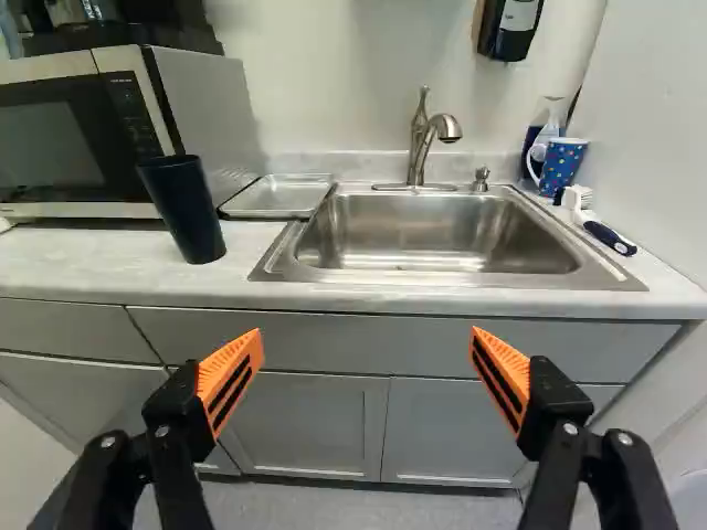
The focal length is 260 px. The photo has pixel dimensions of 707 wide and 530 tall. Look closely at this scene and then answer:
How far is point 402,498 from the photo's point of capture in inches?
34.19

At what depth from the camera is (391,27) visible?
69.1 cm

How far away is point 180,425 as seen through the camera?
10.8 cm

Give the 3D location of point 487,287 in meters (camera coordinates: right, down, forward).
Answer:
(0.198, 0.017, 0.423)

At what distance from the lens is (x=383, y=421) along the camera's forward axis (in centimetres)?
60.9

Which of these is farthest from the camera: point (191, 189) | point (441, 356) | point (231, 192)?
point (231, 192)

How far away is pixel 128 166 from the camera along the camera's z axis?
50.9 centimetres

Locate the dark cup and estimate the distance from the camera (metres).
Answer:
[188,211], 0.424 metres

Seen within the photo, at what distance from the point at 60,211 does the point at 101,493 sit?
79.8 cm

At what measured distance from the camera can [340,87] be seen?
77.5cm

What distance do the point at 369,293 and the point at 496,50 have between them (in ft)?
2.314

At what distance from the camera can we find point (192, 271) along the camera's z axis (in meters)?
0.475

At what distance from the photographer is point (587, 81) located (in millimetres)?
661

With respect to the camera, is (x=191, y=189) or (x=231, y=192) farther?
(x=231, y=192)

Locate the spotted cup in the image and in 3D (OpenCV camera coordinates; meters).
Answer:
(562, 162), at (0.519, -0.298, 0.681)

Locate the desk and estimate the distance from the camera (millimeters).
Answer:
(88, 261), 494 millimeters

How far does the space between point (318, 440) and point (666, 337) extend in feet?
2.434

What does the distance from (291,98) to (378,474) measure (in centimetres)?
118.0

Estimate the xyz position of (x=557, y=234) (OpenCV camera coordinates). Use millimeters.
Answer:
(420, -92, 571)

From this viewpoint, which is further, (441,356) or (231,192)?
(231,192)
